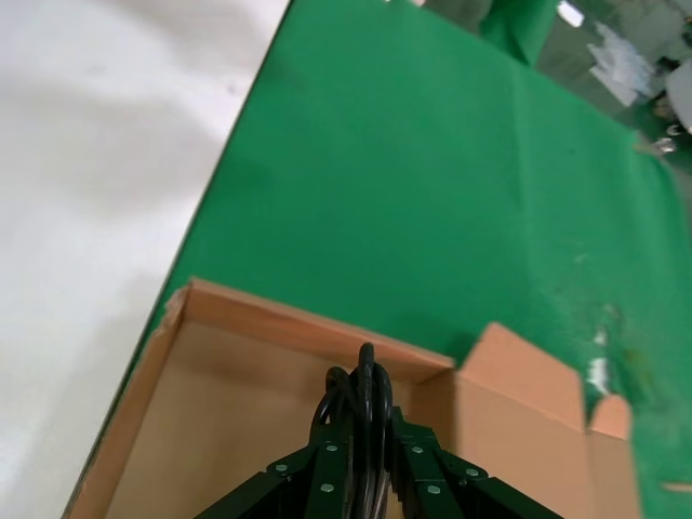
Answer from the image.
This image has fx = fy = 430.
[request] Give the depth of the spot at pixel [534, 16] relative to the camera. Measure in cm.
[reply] 108.4 cm
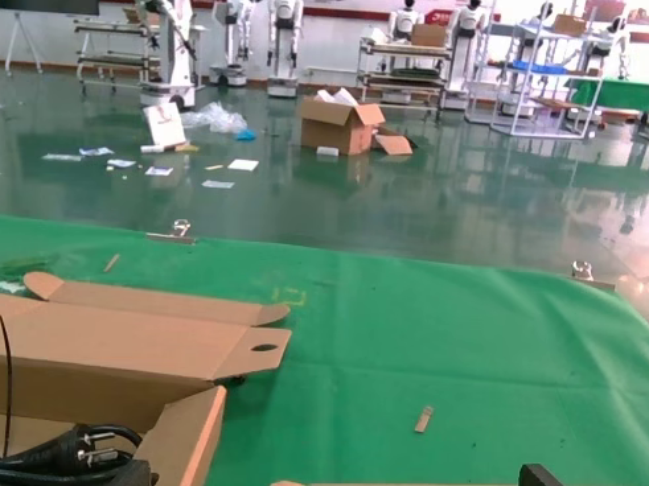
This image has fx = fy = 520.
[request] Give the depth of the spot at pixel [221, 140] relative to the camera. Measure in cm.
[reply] 417.0 cm
